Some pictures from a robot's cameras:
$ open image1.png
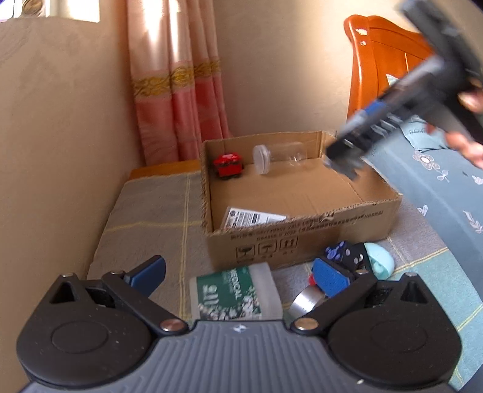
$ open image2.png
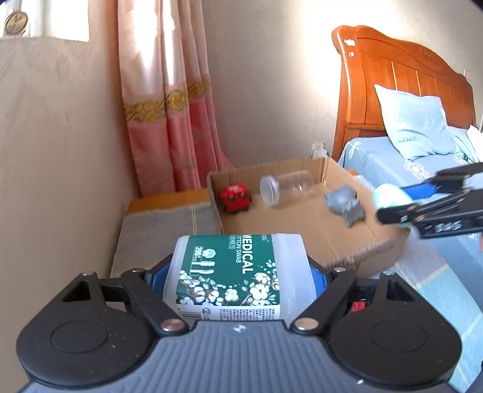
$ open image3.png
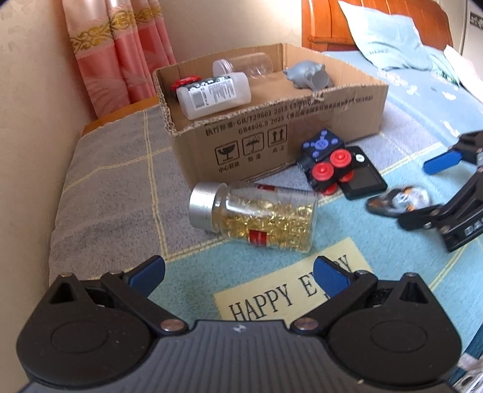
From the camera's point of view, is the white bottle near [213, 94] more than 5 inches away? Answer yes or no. yes
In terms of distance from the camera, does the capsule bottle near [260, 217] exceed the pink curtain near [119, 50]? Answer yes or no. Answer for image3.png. no
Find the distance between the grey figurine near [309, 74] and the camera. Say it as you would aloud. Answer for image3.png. eleven inches
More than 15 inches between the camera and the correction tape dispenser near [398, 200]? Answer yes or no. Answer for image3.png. no
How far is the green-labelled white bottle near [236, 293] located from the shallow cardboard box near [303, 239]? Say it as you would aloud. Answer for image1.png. four inches
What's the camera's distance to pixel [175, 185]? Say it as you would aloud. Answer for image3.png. nine inches
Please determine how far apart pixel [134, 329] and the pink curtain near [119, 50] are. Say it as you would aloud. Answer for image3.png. twenty-one inches
